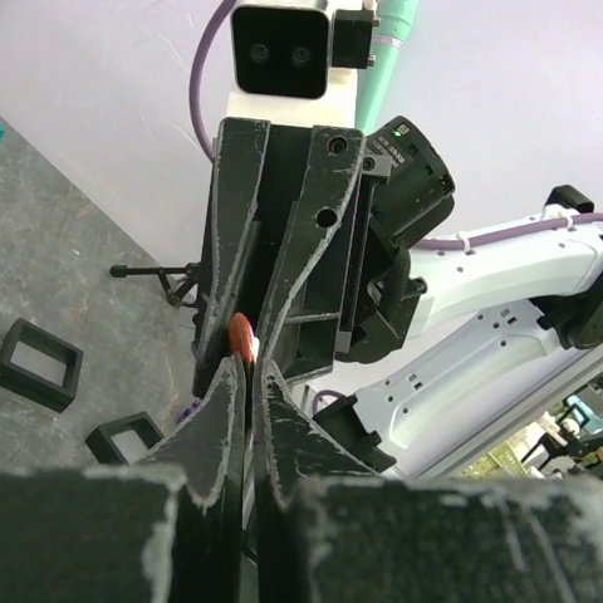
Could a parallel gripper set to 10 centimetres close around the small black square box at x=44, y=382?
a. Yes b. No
a. Yes
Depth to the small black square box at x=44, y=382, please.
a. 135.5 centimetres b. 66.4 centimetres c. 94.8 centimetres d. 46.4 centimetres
d. 46.4 centimetres
